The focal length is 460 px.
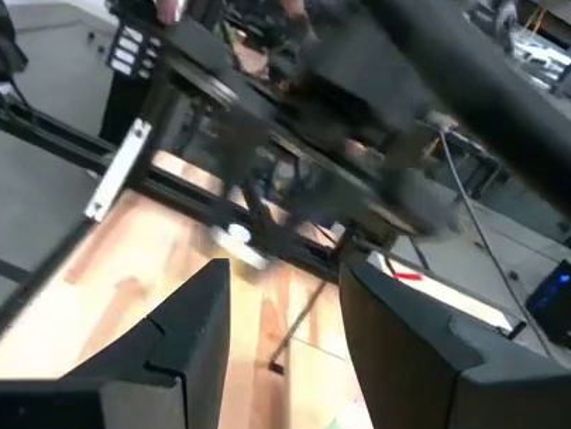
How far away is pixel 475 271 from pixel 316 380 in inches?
139.78

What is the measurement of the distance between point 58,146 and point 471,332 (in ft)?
2.262

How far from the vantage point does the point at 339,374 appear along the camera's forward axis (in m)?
0.479

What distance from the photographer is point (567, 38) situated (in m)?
4.595

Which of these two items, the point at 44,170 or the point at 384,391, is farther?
the point at 44,170

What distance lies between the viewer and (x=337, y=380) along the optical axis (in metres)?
0.469

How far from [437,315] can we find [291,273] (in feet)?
2.028

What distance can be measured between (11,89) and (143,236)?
0.307m

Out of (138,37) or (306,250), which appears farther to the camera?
(138,37)

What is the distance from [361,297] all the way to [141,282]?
0.454m

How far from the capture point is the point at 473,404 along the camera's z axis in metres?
0.062

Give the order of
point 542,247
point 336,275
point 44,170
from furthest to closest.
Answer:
1. point 542,247
2. point 44,170
3. point 336,275

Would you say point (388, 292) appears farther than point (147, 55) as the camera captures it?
No

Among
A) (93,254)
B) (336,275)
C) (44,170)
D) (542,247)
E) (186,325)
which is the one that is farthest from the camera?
(542,247)

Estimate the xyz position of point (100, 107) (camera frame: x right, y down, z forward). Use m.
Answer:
(-1.187, -0.684, 2.855)

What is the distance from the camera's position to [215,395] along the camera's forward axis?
0.083 metres

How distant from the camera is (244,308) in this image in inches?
22.41

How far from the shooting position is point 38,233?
5.705 feet

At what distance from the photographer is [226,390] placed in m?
0.445

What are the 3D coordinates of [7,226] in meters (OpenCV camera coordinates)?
(-1.069, 0.047, 1.690)

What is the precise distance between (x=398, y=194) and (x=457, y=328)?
0.604 feet

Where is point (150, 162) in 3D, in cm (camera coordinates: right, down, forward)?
(-19.6, -7.4, 65.0)

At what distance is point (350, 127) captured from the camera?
24.5cm
